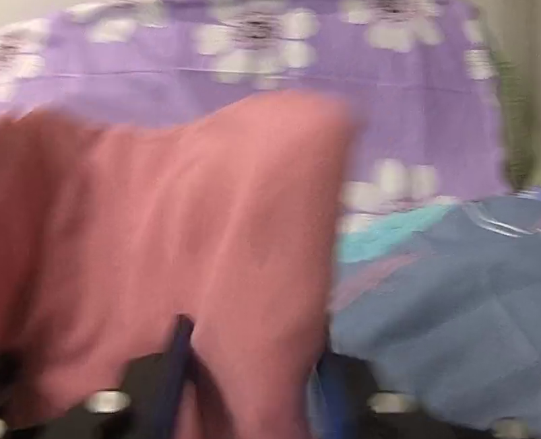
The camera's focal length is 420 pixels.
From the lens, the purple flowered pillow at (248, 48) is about 79 cm away.
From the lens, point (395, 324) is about 42 cm away.
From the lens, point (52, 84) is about 75 cm away.
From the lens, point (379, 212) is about 79 cm away.
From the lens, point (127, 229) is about 16 cm away.
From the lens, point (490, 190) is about 81 cm away.
